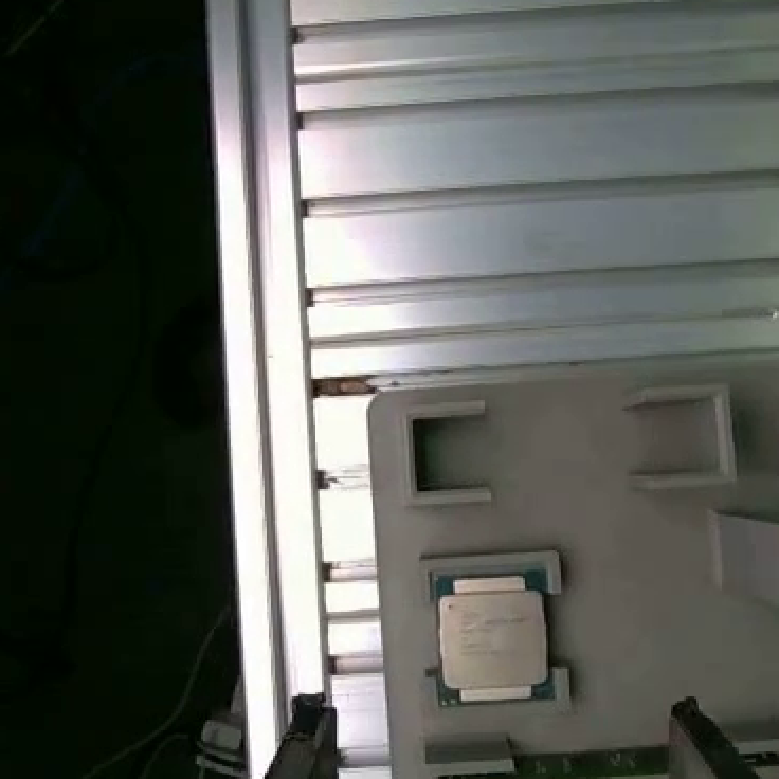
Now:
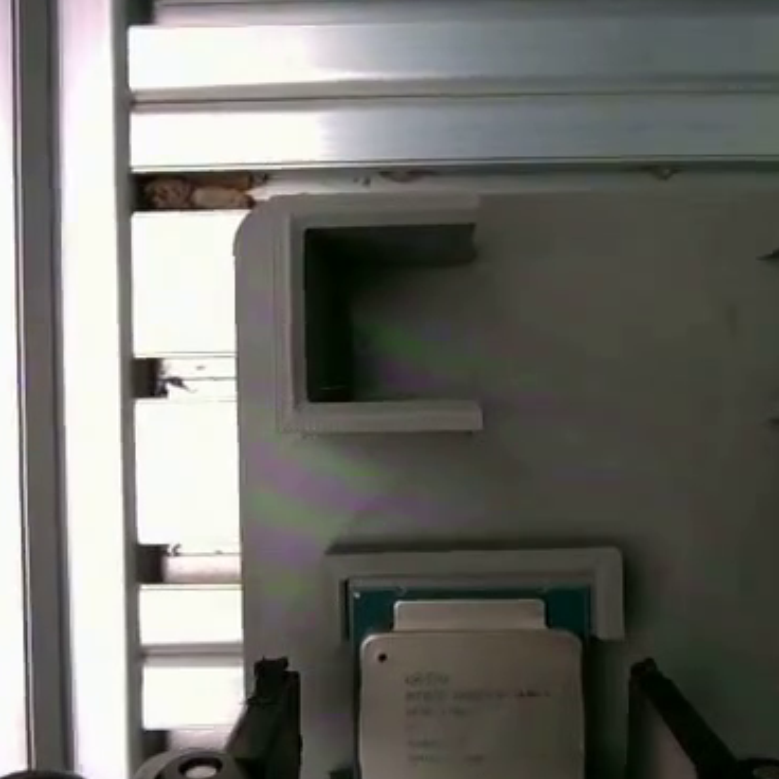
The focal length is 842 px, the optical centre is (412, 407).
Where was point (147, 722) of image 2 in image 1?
[331, 653]
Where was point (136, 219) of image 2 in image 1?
[315, 402]
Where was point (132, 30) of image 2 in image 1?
[308, 310]
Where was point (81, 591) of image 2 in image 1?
[295, 587]
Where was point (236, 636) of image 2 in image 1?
[375, 605]
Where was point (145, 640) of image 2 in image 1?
[328, 610]
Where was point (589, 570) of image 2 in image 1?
[543, 562]
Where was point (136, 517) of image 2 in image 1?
[322, 549]
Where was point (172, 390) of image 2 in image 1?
[332, 484]
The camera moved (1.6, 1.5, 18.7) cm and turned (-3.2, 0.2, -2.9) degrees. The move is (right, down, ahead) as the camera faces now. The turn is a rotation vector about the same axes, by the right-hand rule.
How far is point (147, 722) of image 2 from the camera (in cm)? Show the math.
In image 1: (331, 653)
Lens distortion: small
With the camera's turn undone = (331, 653) rotated by (3.2, -0.2, 2.9) degrees = (318, 598)
Parallax in x = 318 - 147 = 171 px
Pixels from centre = 318 - 412 = -94 px
Depth = (focal length * move right - pixels from centre * move ahead) / parallax = (842 * 1.6 - (-94) * 18.7) / 171 = (1347.2 - (-1757.8)) / 171 = 3105 / 171 = 18.2 cm
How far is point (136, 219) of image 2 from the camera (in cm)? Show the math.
In image 1: (315, 402)
Lens distortion: small
With the camera's turn undone = (315, 402) rotated by (3.2, -0.2, 2.9) degrees = (313, 350)
Parallax in x = 313 - 136 = 177 px
Pixels from centre = 313 - 412 = -99 px
Depth = (focal length * move right - pixels from centre * move ahead) / parallax = (842 * 1.6 - (-99) * 18.7) / 177 = (1347.2 - (-1851.3)) / 177 = 3198.5 / 177 = 18.1 cm
